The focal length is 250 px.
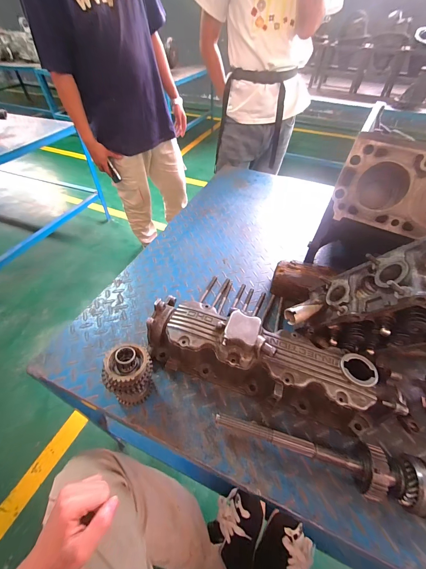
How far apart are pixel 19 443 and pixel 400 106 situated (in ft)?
11.056

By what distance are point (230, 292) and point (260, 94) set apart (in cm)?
90.6

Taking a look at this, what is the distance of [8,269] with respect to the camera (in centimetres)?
152.0

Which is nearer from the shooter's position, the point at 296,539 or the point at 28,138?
the point at 296,539

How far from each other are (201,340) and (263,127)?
1.081 meters

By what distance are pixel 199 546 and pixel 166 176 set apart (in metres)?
1.519

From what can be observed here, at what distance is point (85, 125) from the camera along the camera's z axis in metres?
1.075

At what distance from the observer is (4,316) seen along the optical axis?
4.451 feet

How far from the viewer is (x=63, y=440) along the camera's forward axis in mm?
1014

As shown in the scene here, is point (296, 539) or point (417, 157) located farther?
point (296, 539)

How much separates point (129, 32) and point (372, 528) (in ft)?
5.095

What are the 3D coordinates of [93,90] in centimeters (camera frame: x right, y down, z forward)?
(-49.4, -80.4, 102.5)

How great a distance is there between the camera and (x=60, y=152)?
2284 millimetres

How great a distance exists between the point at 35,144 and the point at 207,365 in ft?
6.159

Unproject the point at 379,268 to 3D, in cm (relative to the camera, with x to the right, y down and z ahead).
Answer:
(26.7, -2.5, 39.5)

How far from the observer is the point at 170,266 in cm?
69.1

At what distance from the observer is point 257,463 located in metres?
0.396

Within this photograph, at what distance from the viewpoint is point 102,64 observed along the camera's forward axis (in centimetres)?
98.1

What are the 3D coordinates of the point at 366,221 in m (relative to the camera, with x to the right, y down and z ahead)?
(0.289, -0.119, 0.465)

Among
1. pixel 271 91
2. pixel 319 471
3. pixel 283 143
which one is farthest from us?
pixel 283 143

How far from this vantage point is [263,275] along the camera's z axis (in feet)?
2.285

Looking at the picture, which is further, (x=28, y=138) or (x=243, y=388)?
(x=28, y=138)

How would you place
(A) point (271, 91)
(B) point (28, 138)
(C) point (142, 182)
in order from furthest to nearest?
(B) point (28, 138), (C) point (142, 182), (A) point (271, 91)
